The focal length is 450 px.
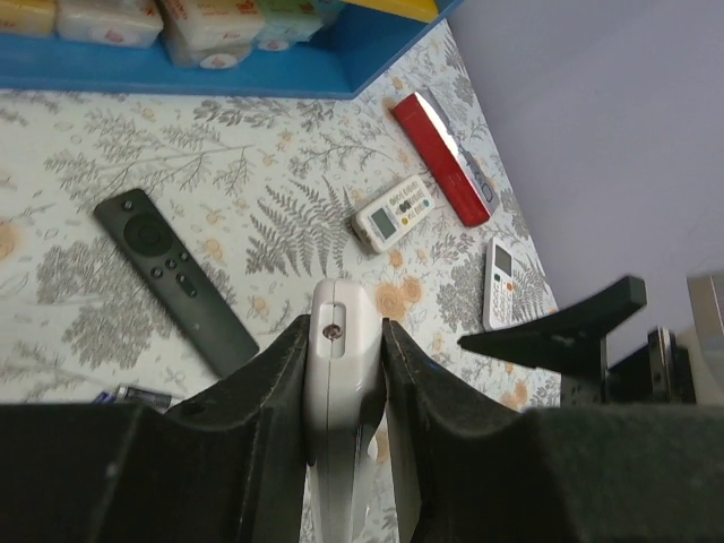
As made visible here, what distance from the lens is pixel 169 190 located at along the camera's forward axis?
34.3 centimetres

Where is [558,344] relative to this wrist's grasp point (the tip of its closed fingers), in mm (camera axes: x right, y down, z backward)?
(136, 27, -140)

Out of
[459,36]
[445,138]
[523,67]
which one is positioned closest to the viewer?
[445,138]

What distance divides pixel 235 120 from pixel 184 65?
61 mm

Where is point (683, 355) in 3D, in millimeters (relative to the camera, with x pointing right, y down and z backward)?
(170, 41, -225)

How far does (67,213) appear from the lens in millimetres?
292

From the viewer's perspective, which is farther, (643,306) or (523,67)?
(523,67)

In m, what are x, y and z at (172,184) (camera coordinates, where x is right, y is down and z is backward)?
(-0.142, -0.071, -0.346)

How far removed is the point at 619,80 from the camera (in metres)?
0.641

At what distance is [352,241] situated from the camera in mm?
456

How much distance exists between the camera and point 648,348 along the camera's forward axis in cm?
24.1

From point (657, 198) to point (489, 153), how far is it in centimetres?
25.0

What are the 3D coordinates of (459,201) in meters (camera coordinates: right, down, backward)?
(0.140, -0.097, -0.583)

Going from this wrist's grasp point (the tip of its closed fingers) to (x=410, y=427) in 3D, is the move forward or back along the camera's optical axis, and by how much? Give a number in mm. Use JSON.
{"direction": "back", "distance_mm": 75}

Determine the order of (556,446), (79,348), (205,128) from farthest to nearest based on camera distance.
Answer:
1. (205,128)
2. (79,348)
3. (556,446)

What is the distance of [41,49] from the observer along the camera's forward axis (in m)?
0.301

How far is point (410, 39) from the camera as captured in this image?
44.1cm

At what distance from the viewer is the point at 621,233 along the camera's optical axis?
674mm

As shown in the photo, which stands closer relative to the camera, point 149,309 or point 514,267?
point 149,309

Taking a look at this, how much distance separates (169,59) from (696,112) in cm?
65.3

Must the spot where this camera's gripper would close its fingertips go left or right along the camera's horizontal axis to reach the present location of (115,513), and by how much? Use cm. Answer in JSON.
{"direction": "left", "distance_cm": 1.6}

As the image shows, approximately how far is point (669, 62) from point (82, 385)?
771mm

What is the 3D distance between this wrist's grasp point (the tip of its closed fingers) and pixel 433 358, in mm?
355

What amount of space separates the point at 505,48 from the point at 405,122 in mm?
331

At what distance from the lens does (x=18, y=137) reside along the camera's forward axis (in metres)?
0.287

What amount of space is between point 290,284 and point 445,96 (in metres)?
0.444

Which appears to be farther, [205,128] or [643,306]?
[205,128]
